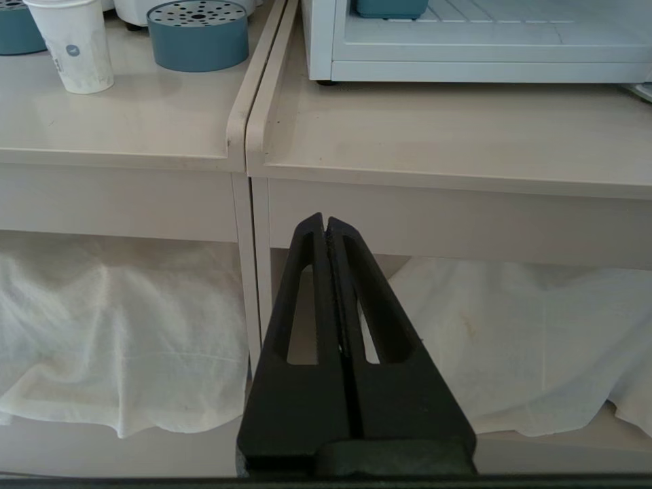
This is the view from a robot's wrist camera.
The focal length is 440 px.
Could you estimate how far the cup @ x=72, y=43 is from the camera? 415 mm
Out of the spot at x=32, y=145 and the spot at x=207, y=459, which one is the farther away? the spot at x=207, y=459
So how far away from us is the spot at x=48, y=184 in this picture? 394 mm
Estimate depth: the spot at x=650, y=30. 475 mm
